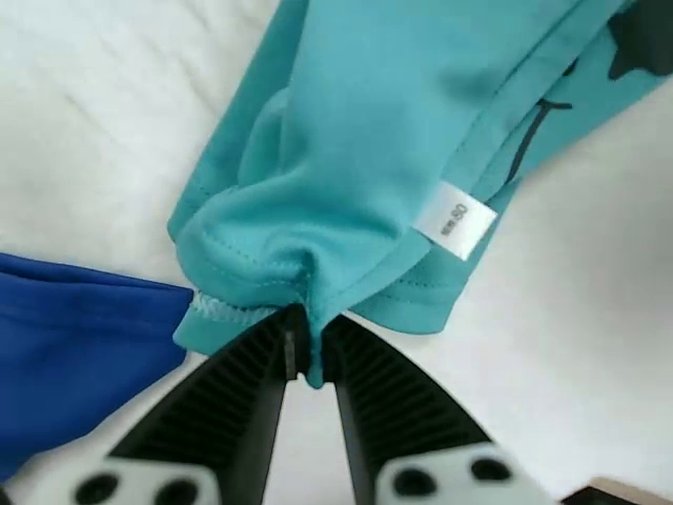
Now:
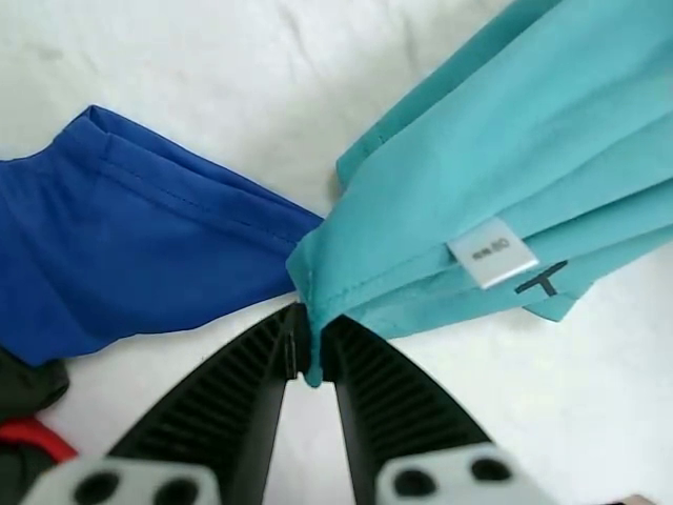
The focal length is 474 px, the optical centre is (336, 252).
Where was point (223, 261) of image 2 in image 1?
[96, 358]
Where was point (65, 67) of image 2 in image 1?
out of view
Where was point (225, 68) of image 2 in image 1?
[31, 167]
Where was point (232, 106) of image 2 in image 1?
[52, 202]
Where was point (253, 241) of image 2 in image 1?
[119, 330]
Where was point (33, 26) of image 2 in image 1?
out of view
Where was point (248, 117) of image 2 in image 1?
[71, 207]
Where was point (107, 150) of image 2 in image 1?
out of view
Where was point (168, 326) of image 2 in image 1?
[64, 438]
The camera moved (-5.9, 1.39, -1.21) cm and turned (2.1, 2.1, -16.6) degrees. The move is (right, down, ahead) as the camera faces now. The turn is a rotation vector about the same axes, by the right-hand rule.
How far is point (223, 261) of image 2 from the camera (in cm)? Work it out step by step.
Same point in image 1: (96, 358)
Lens distortion: small
Corrected for the turn = (96, 358) rotated by (-2.1, -2.1, 16.6) degrees = (49, 301)
Parallax in x = 49 − 223 = -174 px
Pixels from centre = 49 − 336 = -287 px
Depth = (focal length × move right − pixels from centre × move ahead) ÷ parallax = (474 × (-5.9) − (-287) × (-1.21)) ÷ (-174) = (-2796.6 − 347.27) ÷ (-174) = -3143.87 ÷ (-174) = 18.1 cm
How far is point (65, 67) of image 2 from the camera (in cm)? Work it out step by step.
Same point in image 1: out of view, so can't triangulate
Estimated depth ≈ 18.3 cm
